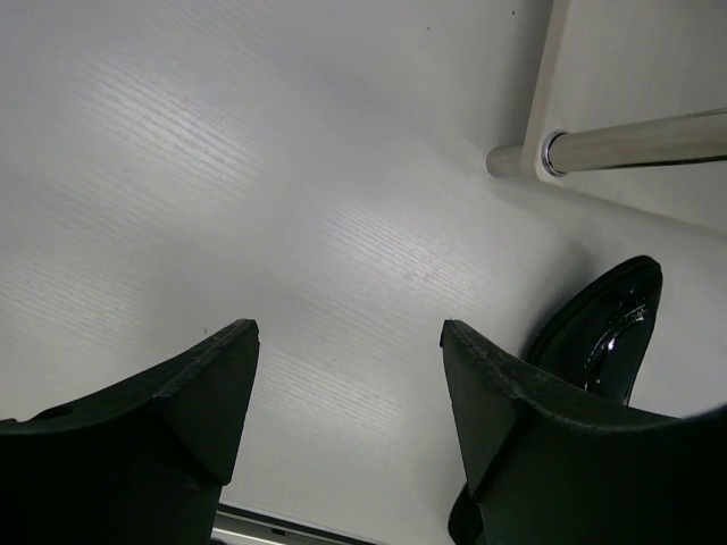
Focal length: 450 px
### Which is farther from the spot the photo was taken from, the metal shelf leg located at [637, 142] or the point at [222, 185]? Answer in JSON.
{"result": "point at [222, 185]"}

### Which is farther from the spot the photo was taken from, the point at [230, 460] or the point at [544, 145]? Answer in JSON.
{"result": "point at [544, 145]"}

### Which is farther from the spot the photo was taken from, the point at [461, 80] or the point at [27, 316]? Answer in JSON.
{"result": "point at [461, 80]"}

